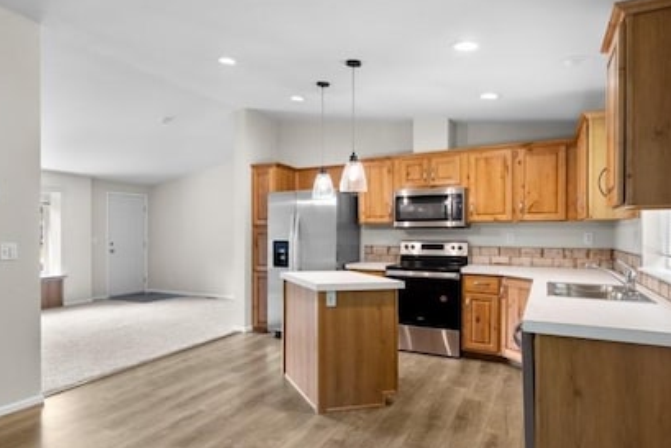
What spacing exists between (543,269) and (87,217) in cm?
726

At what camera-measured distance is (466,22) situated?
3.17 meters

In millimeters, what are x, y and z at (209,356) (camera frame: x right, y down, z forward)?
(-1257, 1312, 4577)

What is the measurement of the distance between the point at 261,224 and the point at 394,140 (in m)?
1.92

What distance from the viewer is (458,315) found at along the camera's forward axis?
4859 millimetres

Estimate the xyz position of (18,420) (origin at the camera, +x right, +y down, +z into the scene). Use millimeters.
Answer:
(-2071, 1289, 2857)

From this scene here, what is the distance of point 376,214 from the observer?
5.77 metres

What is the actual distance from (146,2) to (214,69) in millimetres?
1324

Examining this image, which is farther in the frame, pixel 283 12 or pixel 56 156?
pixel 56 156

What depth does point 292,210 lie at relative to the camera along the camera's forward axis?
18.4 feet

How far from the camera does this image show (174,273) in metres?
9.34

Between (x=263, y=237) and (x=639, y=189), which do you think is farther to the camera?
(x=263, y=237)

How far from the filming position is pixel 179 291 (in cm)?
930

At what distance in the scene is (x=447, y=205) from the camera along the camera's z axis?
5366mm

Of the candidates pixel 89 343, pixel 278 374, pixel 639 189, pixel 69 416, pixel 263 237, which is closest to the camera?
pixel 639 189

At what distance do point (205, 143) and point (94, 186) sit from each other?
8.67 feet

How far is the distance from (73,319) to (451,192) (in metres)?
5.30

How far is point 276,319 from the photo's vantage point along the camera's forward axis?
565cm

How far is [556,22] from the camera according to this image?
10.4ft

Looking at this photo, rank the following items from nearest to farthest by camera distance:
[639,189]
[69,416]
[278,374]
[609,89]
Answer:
[639,189], [609,89], [69,416], [278,374]

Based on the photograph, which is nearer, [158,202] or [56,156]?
[56,156]

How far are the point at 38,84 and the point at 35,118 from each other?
25 cm

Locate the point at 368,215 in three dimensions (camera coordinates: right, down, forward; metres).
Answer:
(0.35, -0.09, 5.81)
